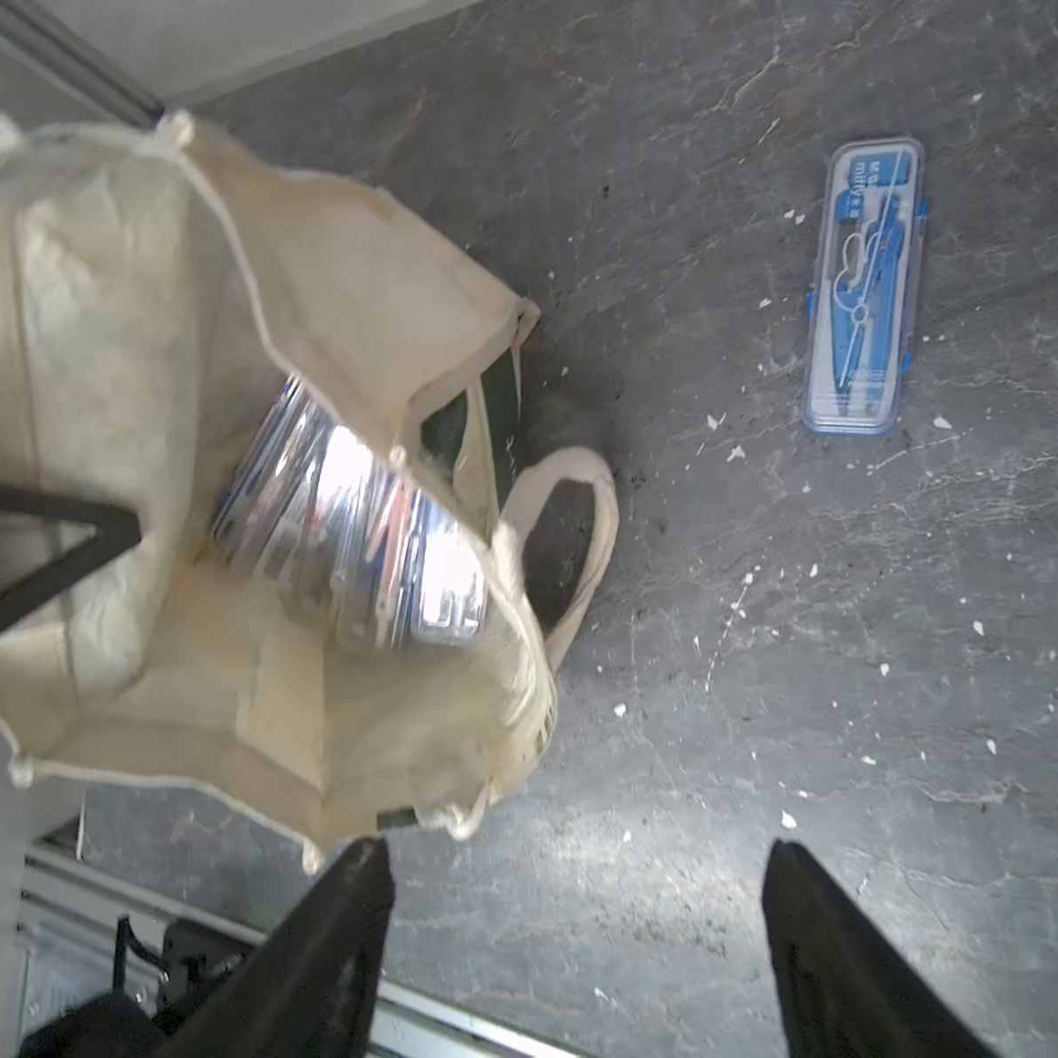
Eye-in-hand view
true length of the blue case at pixel column 872, row 211: 6.4 inches
the blue case at pixel column 872, row 211 physical width: 2.1 inches
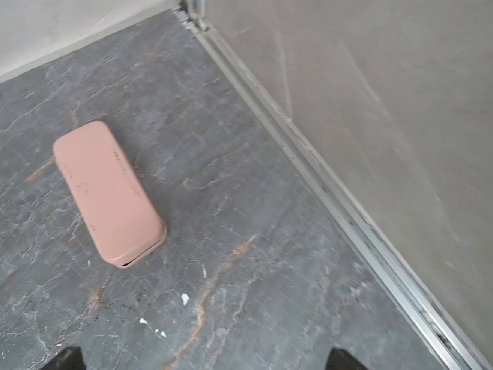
true length of the dusty-pink case at pixel column 125, row 225: 6.6 inches
the dusty-pink case at pixel column 125, row 225 physical width: 2.7 inches
